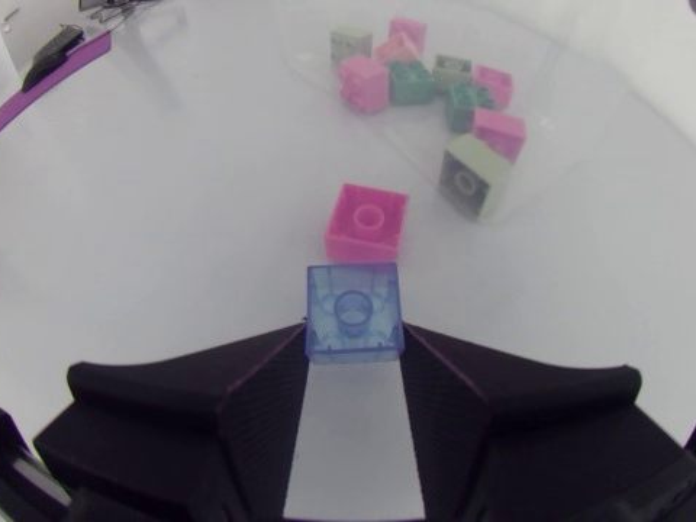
How far back from the lens is the magenta brick near (367, 216)?
A: 22.7 cm B: 14.6 cm
Answer:
B
Test: the translucent blue brick near (354, 305) width greater than 5 cm?
A: Yes B: No
Answer:
B
How far from the camera would you say the light green brick near (477, 168) is?
A: 7.7 cm B: 27.3 cm C: 14.5 cm
Answer:
C
Estimate the real-world distance between the light green brick near (477, 168) and the magenta brick near (367, 216).
A: 5.7 cm B: 4.0 cm
Answer:
A
Estimate depth: the translucent blue brick near (354, 305).
A: 4.8 cm B: 2.2 cm C: 10.1 cm
Answer:
C
